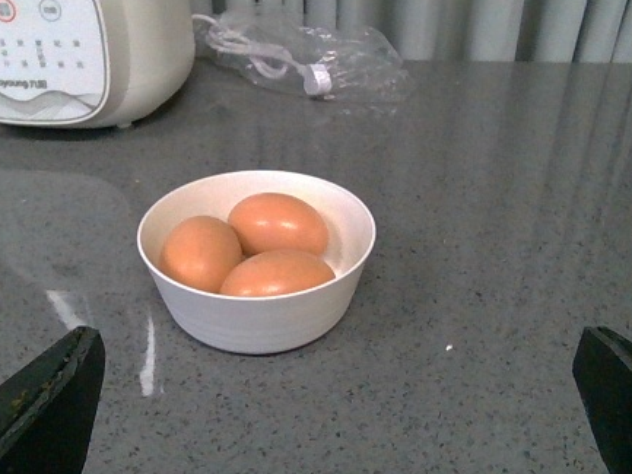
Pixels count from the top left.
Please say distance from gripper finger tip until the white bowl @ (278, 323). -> Roughly 6.2 inches.
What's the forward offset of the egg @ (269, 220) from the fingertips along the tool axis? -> Roughly 7.5 inches.
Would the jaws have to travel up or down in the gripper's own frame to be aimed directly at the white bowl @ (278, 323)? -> Down.
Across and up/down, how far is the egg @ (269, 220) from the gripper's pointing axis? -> 0.6 inches left, then 3.5 inches down.
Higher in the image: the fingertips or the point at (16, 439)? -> The fingertips.
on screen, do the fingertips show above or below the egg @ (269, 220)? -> Below.
